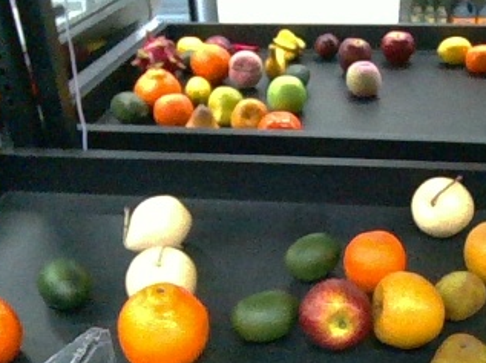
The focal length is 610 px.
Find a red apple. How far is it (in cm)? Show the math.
Location: (334, 314)
Endpoints: (310, 289), (361, 340)
Apparent span = √((361 - 310)² + (340 - 289)²) = 72 px
Physical span ≈ 7.9 cm
Distance = focal length · physical span / apparent span = 610 · 7.9 / 72 = 66.9 cm
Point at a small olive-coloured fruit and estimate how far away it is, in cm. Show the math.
Location: (459, 291)
Endpoints: (455, 271), (471, 315)
Apparent span = √((471 - 455)² + (315 - 271)²) = 47 px
Physical span ≈ 5.7 cm
Distance = focal length · physical span / apparent span = 610 · 5.7 / 47 = 74.0 cm
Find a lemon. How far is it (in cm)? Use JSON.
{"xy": [453, 51], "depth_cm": 162.1}
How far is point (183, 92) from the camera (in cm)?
130.5
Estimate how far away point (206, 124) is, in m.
1.154
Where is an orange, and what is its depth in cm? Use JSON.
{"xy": [374, 259], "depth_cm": 73.8}
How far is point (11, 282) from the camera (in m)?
0.799
